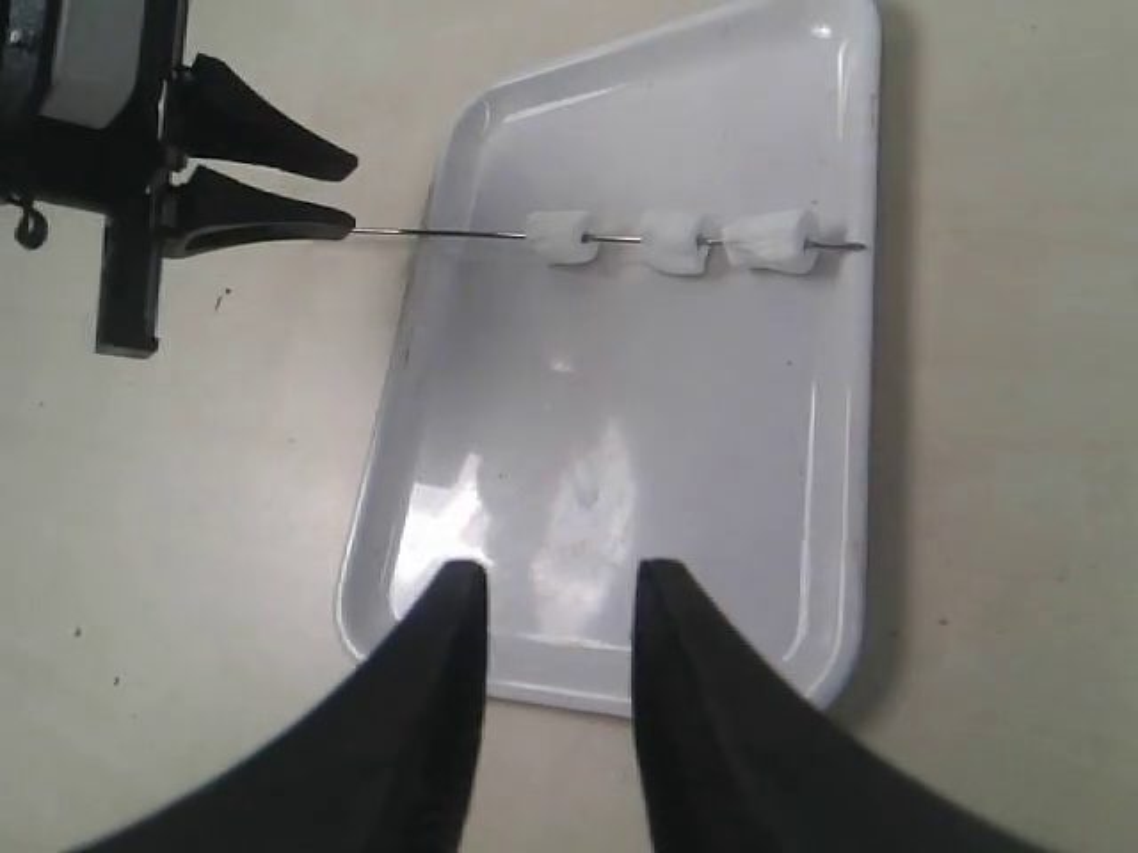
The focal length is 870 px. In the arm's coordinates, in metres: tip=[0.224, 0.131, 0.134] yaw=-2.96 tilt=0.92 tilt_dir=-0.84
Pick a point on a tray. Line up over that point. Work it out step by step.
Tray: at (610, 413)
Where the gripper would land: (865, 688)
Offset right in the picture ≈ -0.077 m
Offset up in the picture ≈ 0.094 m
Picture right, in the arm's axes = (cos(yaw), sin(yaw)) = (cos(-2.96), sin(-2.96)) = (-0.984, -0.181)
Picture up, in the arm's axes = (-sin(yaw), cos(yaw)) = (0.181, -0.984)
Move = offset right × picture right + offset up × picture up = -0.077 × (-0.984, -0.181) + 0.094 × (0.181, -0.984) = (0.093, -0.079) m
Target = tip + move = (0.224, 0.131) + (0.093, -0.079) = (0.317, 0.052) m
Distance to move = √(0.093² + (-0.079)²) = 0.122 m
Lined up before moving (within 0.02 m)? 0.122 ≥ 0.02, so no
